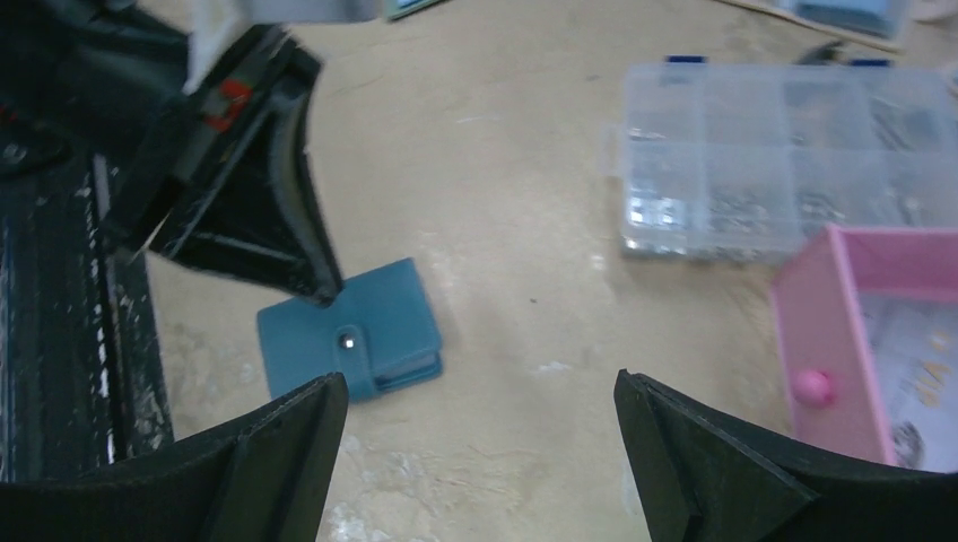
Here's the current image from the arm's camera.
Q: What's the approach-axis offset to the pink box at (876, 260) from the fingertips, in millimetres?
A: ~116 millimetres
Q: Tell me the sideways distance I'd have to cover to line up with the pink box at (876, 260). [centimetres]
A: 21.7 centimetres right
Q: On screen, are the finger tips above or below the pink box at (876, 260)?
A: below
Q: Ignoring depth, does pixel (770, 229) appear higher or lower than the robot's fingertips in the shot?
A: higher
